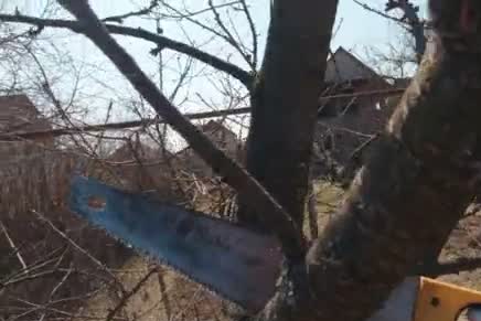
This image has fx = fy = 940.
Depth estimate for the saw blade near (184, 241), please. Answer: Somewhere near 48.6 inches.
